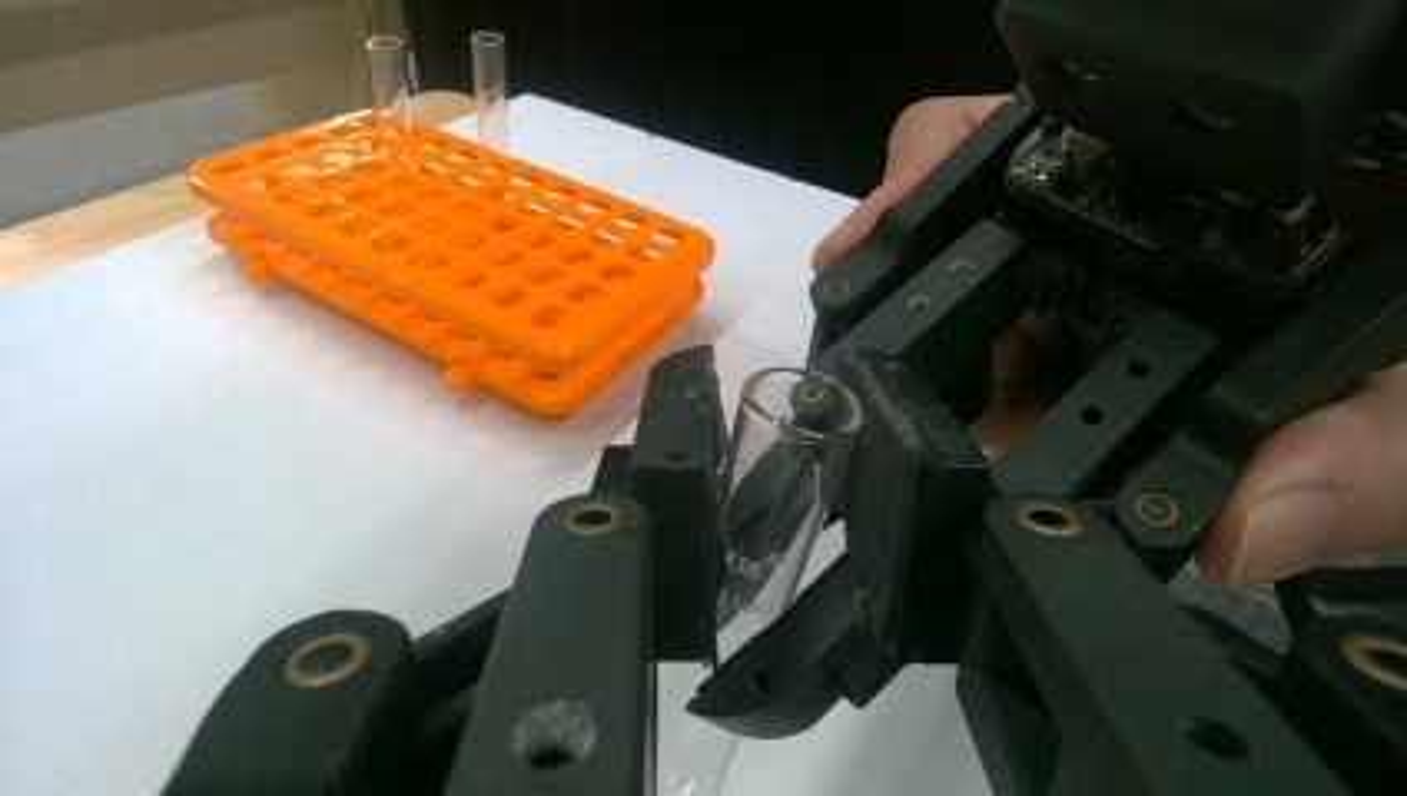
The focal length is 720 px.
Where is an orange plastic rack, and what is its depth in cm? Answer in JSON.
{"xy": [506, 266], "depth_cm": 32.8}
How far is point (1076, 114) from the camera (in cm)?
10.8
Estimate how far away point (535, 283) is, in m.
0.318
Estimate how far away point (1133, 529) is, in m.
0.095
